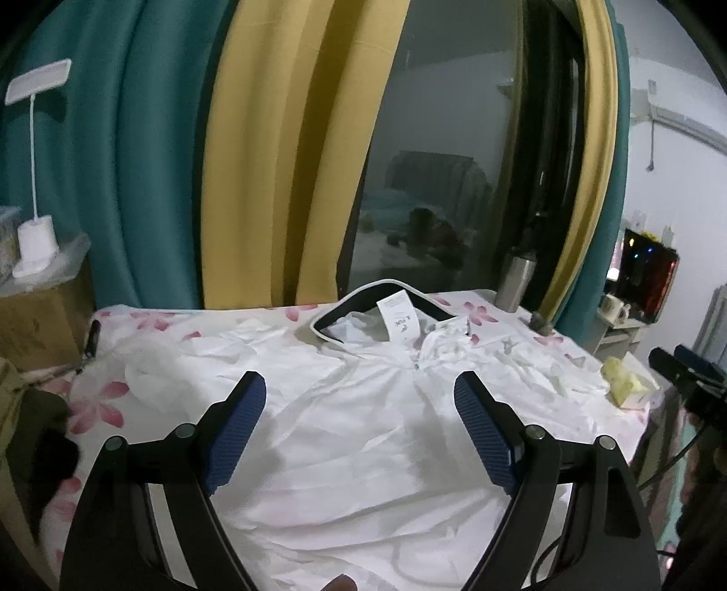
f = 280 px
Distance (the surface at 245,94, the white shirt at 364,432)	46 cm
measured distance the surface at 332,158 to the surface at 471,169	81 cm
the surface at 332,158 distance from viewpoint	38 cm
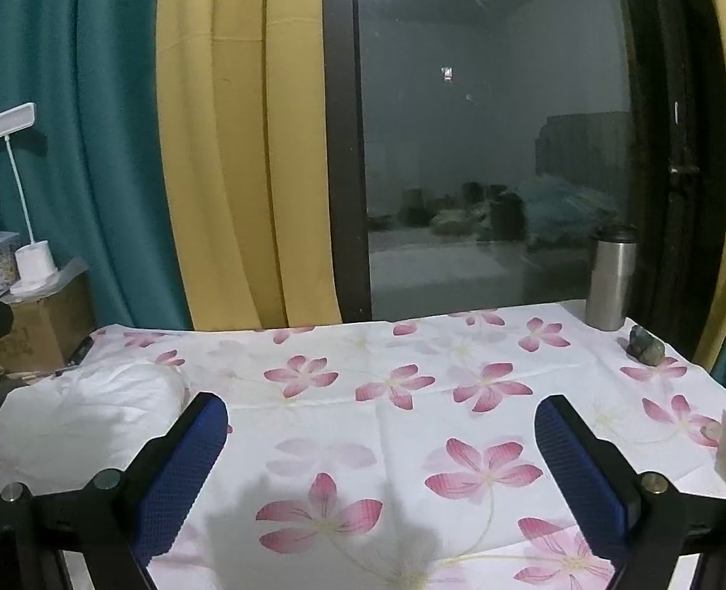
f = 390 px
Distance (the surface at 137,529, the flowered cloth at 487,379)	46 cm
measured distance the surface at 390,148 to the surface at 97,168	53 cm
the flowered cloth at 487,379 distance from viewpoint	46 cm
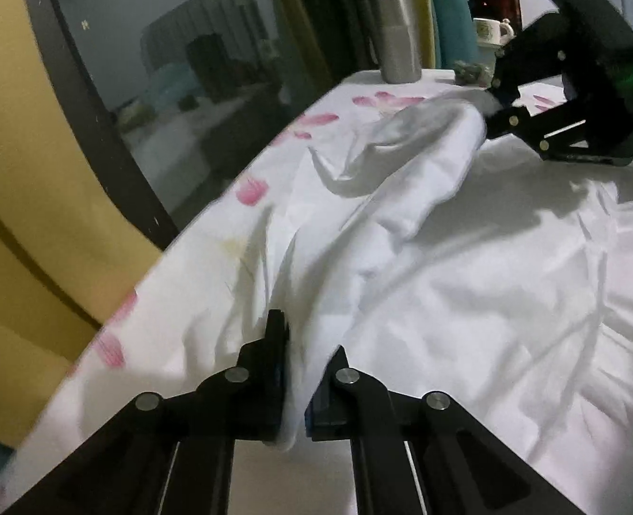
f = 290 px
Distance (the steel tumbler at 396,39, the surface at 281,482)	50 cm
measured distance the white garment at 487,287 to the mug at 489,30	98 cm
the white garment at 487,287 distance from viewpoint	14 cm
